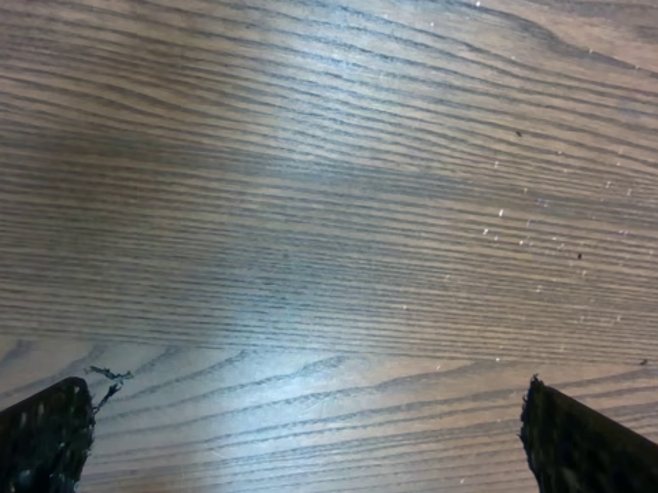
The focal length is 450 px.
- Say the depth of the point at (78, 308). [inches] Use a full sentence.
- The depth of the point at (78, 308) is 7.3 in.
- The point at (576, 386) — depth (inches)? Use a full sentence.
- The camera is separated from the point at (576, 386) by 9.9 in.
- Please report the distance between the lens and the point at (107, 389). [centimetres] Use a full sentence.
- The distance between the lens and the point at (107, 389) is 20.1 cm.
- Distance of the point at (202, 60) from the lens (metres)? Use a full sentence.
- The point at (202, 60) sits 0.163 m from the camera.
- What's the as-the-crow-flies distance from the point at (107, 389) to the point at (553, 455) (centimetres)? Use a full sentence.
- Going straight from the point at (107, 389) to the point at (553, 455) covers 18.7 cm.
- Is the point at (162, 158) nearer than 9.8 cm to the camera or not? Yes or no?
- no
